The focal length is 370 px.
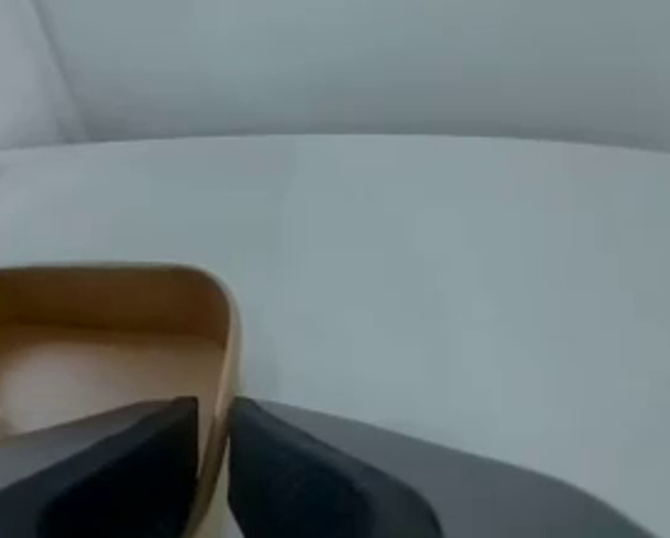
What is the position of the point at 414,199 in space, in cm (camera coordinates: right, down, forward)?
(5.5, -4.6, 25.6)

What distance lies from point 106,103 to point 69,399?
0.36 meters

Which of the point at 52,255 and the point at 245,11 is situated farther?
the point at 245,11

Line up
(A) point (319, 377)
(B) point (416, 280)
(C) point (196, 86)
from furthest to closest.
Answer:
(C) point (196, 86) → (B) point (416, 280) → (A) point (319, 377)

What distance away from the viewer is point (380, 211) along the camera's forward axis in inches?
9.69

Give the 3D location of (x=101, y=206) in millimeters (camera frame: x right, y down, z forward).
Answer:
(-182, -47, 248)

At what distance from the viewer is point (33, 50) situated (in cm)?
27.8

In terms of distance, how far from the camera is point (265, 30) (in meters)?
0.31

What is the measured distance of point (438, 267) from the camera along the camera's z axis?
21.3 cm

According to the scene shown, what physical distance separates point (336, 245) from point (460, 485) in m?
0.17

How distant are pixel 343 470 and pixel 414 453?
1.8cm

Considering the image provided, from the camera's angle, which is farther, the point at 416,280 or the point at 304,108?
the point at 304,108

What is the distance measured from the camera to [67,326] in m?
0.14

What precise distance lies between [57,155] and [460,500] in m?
0.43

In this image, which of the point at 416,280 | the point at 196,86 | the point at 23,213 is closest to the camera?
the point at 416,280

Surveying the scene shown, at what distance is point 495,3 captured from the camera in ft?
1.04

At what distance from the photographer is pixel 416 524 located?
0.06 meters

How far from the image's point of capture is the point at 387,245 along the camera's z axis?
0.736 feet

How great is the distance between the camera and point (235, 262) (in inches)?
8.35

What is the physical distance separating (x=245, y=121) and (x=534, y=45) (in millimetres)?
326

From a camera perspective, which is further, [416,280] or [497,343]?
[416,280]

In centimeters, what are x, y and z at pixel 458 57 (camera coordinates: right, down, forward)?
(13.9, -21.1, 35.5)

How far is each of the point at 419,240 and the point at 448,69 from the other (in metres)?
0.24
